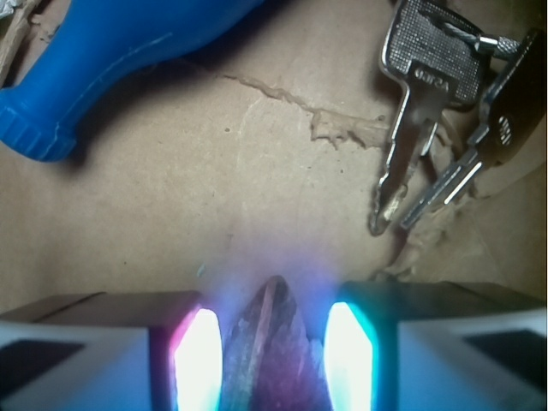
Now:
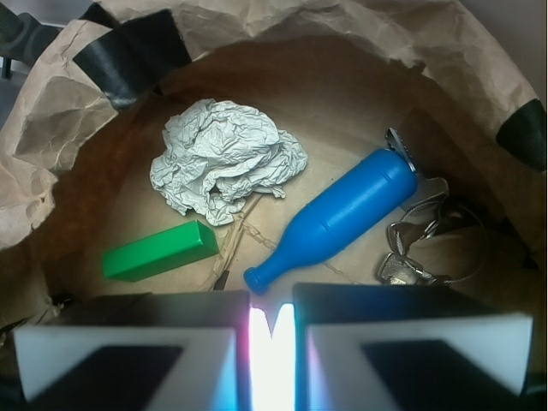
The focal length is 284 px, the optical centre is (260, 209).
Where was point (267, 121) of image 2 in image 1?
out of view
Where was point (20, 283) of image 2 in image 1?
out of view
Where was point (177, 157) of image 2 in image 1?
out of view
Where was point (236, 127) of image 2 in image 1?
out of view
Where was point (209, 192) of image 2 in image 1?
out of view
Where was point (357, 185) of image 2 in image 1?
out of view
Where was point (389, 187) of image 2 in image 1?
out of view
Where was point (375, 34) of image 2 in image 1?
out of view
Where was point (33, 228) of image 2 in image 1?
out of view
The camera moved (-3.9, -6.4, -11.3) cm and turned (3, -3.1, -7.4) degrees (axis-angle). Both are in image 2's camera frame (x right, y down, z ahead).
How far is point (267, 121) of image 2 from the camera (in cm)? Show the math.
In image 1: out of view, so can't triangulate
Estimated depth ≈ 14.1 cm
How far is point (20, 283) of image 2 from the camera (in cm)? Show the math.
In image 1: out of view, so can't triangulate
Estimated depth ≈ 12.2 cm
